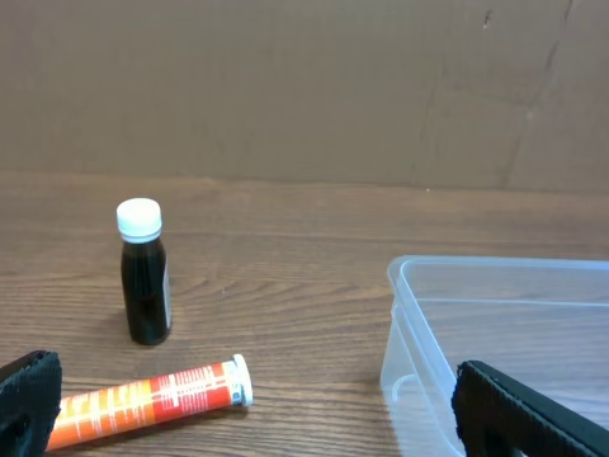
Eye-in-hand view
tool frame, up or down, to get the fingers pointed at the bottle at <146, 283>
down

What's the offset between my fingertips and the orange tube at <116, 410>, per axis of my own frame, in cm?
left by 8.5 cm / down by 13.4 cm / forward by 10.3 cm

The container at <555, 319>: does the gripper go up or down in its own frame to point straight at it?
down

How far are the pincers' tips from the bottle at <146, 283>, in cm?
21.6 cm

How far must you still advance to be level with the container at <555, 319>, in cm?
16.6 cm

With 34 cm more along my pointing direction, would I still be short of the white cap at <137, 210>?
nope

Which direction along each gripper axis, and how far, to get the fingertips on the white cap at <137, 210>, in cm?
left by 8.2 cm / down by 4.1 cm / forward by 19.1 cm

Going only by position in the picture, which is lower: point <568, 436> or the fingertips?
point <568, 436>

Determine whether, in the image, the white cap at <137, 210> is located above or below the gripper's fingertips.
above

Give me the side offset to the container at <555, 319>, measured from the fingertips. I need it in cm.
right by 21.5 cm

